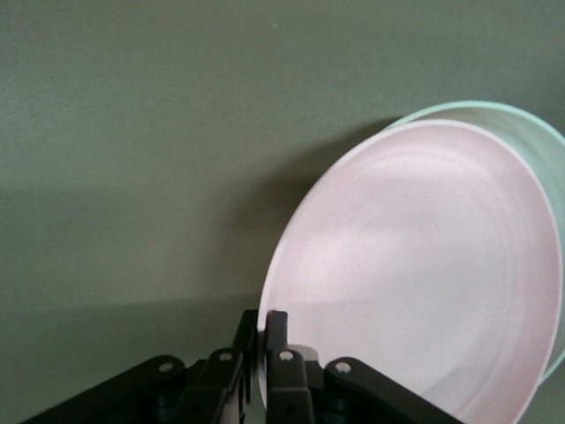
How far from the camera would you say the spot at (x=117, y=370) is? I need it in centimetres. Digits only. 18
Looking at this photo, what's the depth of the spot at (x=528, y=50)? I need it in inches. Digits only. 8
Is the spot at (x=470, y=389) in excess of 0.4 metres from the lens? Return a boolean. False
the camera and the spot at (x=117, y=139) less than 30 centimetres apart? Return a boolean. True
